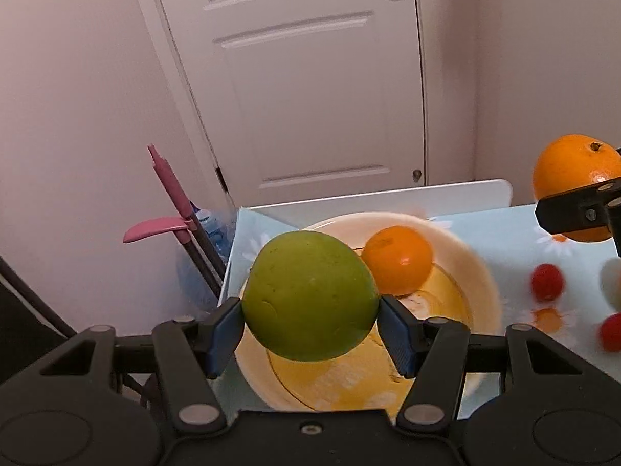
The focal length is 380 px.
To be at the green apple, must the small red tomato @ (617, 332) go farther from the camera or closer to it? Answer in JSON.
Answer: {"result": "closer"}
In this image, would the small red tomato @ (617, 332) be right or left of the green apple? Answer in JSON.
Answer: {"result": "right"}
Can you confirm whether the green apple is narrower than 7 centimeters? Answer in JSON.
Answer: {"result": true}
